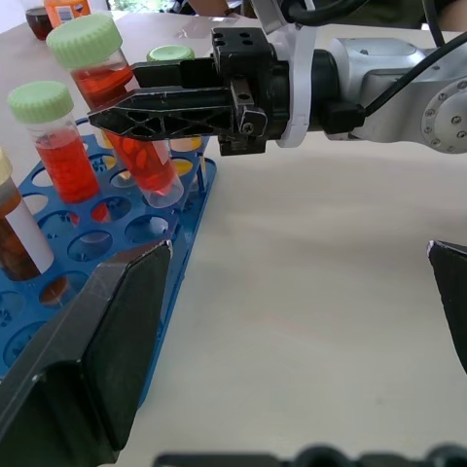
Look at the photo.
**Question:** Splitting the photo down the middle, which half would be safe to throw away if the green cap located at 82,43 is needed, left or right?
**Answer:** right

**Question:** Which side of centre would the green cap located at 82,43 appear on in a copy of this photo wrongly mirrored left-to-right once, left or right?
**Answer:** right

